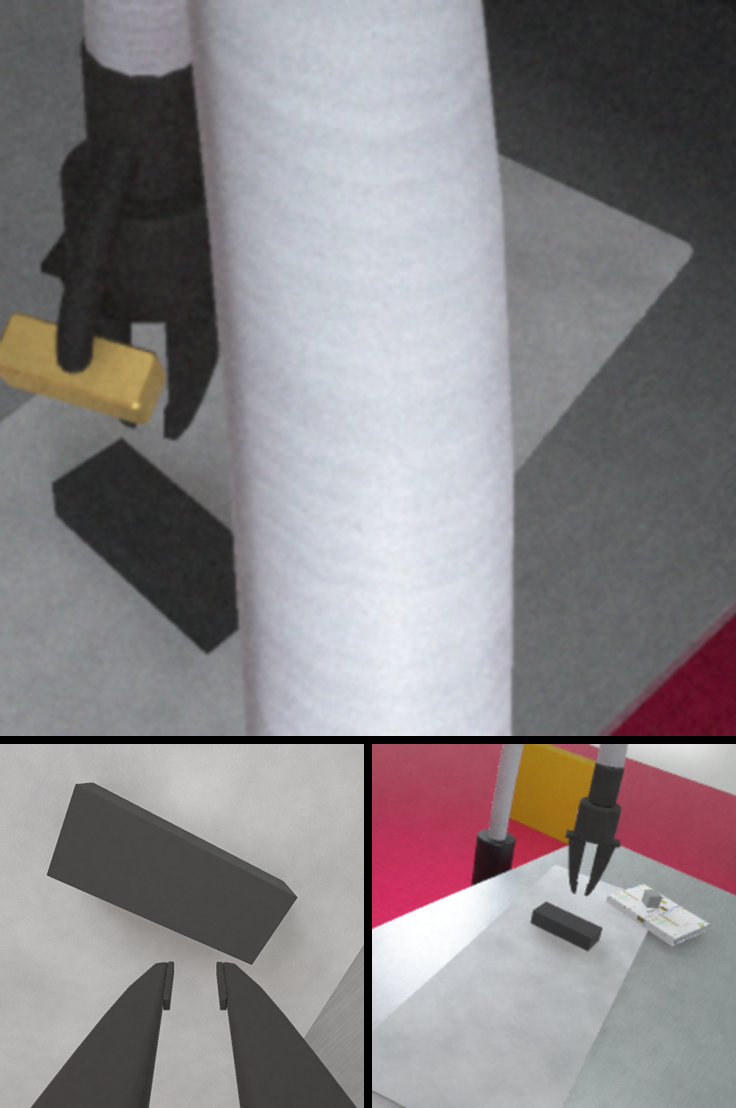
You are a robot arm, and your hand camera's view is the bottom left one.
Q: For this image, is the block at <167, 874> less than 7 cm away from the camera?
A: No.
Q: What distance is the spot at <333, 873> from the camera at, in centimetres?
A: Looking through the camera, the spot at <333, 873> is about 18.4 cm away.
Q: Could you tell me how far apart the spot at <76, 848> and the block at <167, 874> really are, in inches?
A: The segment joining the spot at <76, 848> and the block at <167, 874> has a length of 1.7 in.
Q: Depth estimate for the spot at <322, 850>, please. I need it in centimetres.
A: The z-distance from the camera to the spot at <322, 850> is 17.8 cm.
